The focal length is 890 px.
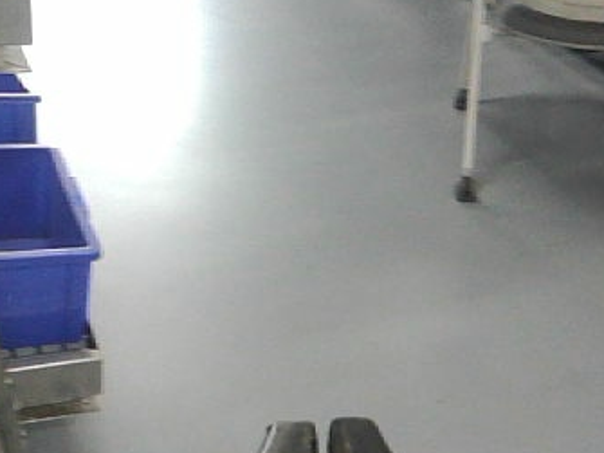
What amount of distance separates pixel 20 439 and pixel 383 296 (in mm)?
824

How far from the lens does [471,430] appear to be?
4.945 ft

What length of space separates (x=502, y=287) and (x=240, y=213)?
63.2 cm

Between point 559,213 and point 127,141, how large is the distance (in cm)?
113.8

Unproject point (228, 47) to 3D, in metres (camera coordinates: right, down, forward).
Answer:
(-0.245, -0.592, 2.997)

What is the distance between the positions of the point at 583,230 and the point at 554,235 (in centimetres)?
7.4

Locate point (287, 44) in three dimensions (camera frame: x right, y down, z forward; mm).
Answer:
(-48, -609, 3019)

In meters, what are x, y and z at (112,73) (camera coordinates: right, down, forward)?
(-0.584, -0.473, 2.800)

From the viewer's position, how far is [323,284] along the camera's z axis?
6.119 ft

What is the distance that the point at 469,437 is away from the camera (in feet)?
4.904

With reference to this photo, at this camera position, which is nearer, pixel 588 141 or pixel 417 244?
pixel 417 244

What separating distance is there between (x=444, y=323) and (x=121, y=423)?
0.650 meters

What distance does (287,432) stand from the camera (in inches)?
4.38

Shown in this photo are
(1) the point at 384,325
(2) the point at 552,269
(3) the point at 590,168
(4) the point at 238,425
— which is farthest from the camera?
(3) the point at 590,168

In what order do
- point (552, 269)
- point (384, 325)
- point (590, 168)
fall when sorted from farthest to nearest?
point (590, 168), point (552, 269), point (384, 325)

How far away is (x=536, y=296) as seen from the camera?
1836mm

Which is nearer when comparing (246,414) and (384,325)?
(246,414)

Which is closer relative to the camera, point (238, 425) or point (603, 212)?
point (238, 425)

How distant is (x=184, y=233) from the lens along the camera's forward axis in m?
2.028

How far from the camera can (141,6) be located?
10.930 ft

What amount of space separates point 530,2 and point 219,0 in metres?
1.672

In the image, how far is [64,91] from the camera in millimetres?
2680

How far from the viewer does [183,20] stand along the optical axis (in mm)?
3207
